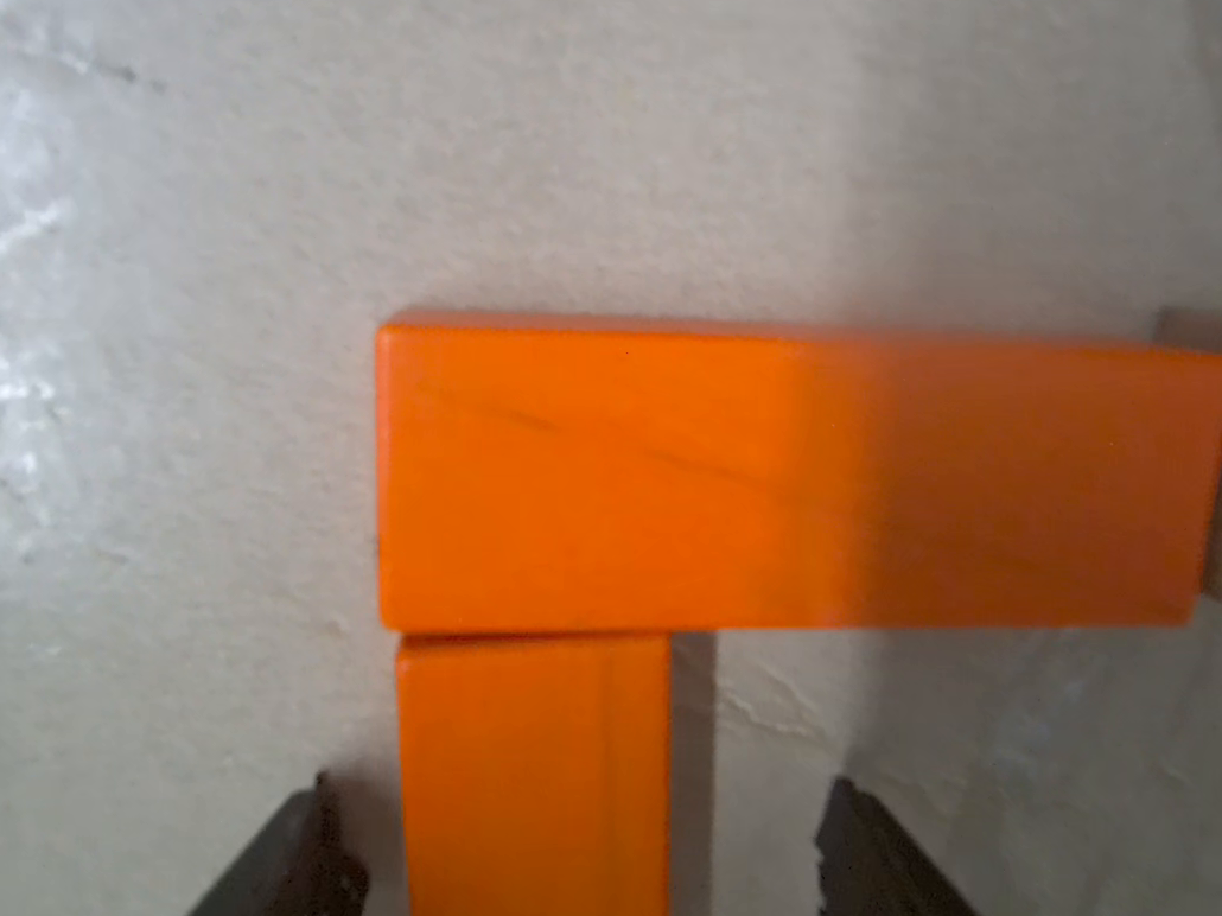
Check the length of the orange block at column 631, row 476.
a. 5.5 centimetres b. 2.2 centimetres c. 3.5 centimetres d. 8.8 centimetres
d.
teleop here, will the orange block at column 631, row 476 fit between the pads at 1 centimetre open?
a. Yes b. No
b.
